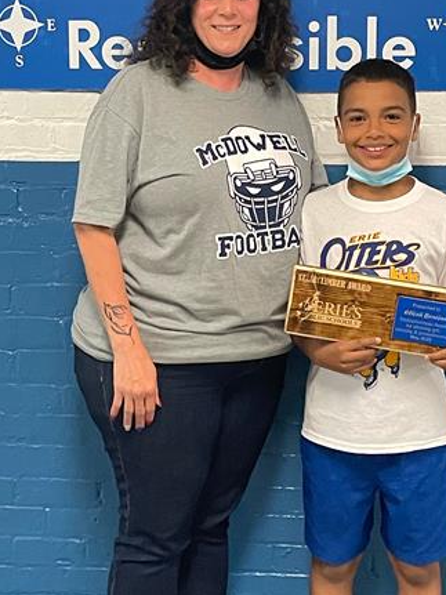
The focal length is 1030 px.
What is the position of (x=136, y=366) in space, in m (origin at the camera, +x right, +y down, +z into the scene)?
(-0.17, 0.14, 2.07)

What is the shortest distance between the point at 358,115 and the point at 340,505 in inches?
32.9

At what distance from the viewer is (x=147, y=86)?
2.07 meters

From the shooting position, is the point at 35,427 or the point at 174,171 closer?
the point at 174,171

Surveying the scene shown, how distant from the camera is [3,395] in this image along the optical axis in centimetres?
259

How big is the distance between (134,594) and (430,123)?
124 cm

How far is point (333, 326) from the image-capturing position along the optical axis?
207 centimetres

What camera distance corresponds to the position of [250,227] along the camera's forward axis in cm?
212

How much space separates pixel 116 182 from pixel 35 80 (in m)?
0.56

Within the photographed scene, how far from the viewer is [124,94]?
205 centimetres

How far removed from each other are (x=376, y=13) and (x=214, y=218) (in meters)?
0.67

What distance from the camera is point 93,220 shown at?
2027 millimetres

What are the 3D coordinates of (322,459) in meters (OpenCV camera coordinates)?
(0.21, 0.34, 2.22)

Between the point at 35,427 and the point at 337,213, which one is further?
the point at 35,427

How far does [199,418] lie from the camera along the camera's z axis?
84.5 inches

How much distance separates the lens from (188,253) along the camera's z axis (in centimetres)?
210

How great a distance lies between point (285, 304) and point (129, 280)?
0.33 meters

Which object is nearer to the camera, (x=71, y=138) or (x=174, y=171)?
(x=174, y=171)

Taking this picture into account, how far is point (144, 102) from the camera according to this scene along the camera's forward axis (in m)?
2.05

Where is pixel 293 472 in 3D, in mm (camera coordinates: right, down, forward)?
(174, 432, 2571)

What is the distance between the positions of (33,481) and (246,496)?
1.76ft
